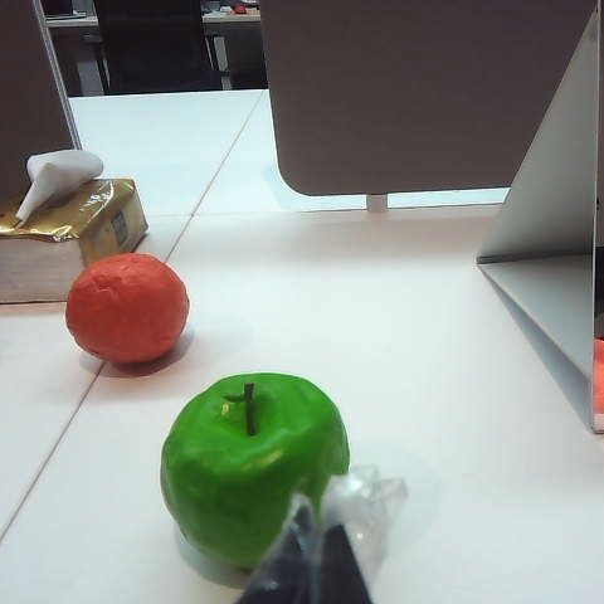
Question: Depth relative to the camera, the green apple vs the tissue box at 53,238: closer or farther?
[A] farther
[B] closer
Answer: B

Question: Pick right or left: where is the green apple relative to the orange ball in the photo?
[A] right
[B] left
Answer: A

Question: In the image, is the tissue box at 53,238 up or down from the green apple?
[A] up
[B] down
Answer: A

Question: Would advancing the gripper 10 cm along its pointing direction leave the fingertips short of the point level with the orange ball?
[A] No
[B] Yes
Answer: B

Question: Is the claw left of the tissue box at 53,238?
[A] Yes
[B] No
Answer: B

Question: If someone slid the green apple over to the orange ball, would it travel up or down in the frame?
[A] down
[B] up
Answer: B

